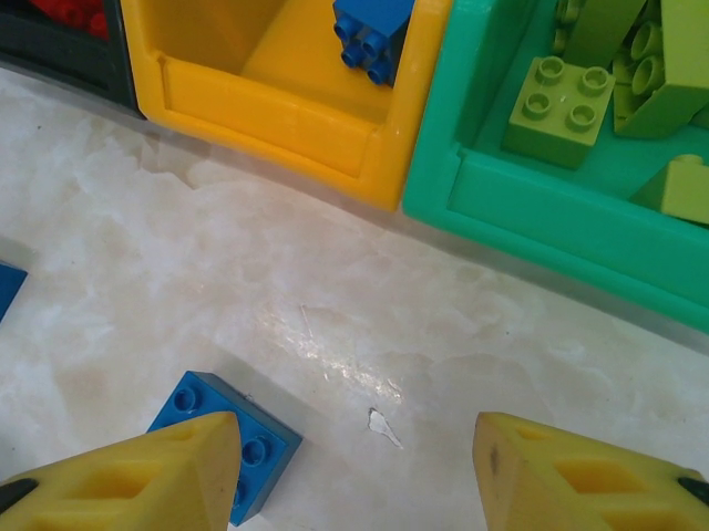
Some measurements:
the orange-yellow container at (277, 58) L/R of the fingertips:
Left
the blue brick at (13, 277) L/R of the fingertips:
Left
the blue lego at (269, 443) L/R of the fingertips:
Left
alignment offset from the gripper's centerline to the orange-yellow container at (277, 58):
Left by 3.8 cm, up by 7.4 cm
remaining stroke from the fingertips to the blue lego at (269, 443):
4.0 cm
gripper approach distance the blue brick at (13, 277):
11.5 cm
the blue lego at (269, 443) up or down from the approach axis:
Down
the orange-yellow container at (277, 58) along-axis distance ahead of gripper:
17.1 cm
